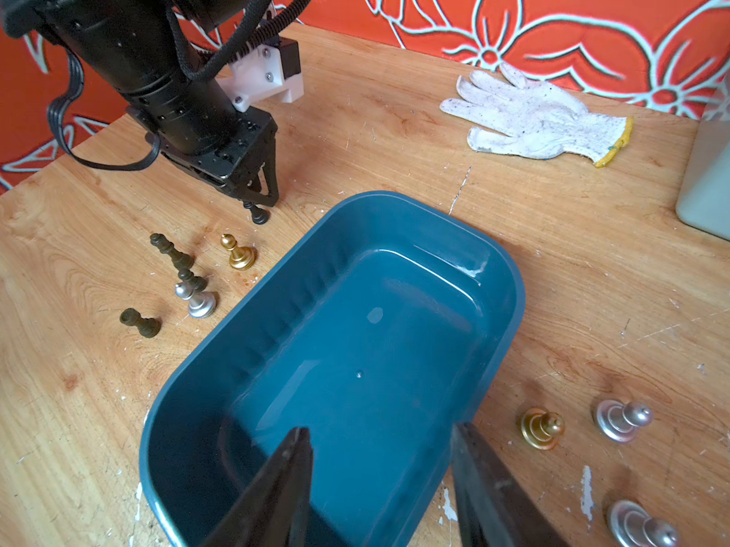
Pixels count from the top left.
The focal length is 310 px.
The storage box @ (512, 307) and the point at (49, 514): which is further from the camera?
the point at (49, 514)

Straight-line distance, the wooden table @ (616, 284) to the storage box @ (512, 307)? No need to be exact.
14 cm

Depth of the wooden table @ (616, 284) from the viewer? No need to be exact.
26 cm

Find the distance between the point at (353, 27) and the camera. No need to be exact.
58 cm

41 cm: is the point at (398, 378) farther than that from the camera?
no

